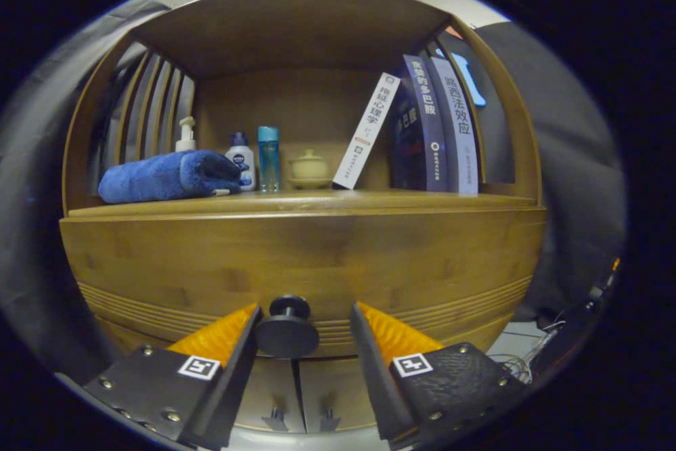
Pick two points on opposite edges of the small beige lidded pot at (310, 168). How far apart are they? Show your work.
True size ≈ 6.7 cm
Edges: (291, 170), (328, 168)
Size in the image = √((328 − 291)² + (170 − 168)²) = 37 px
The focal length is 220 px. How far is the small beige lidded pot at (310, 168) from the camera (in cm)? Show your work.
Depth = focal length × true size ÷ size in the image = 220 × 6.7 ÷ 37 = 39.8 cm
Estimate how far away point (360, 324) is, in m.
0.114
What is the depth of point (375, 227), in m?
0.136
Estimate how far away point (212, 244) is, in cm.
13.7
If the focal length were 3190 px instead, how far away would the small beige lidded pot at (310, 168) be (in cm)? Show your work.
Depth = focal length × true size ÷ size in the image = 3190 × 6.7 ÷ 37 = 577.6 cm
